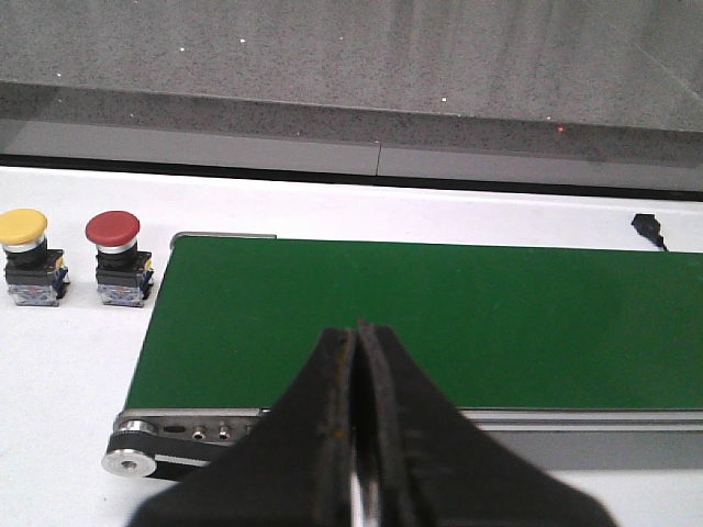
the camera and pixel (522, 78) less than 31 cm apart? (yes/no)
no
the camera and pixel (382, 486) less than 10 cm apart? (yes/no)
yes
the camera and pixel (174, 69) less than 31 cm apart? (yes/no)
no
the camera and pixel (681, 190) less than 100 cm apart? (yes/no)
yes
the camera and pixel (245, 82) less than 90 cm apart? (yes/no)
yes
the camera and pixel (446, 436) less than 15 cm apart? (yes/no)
yes
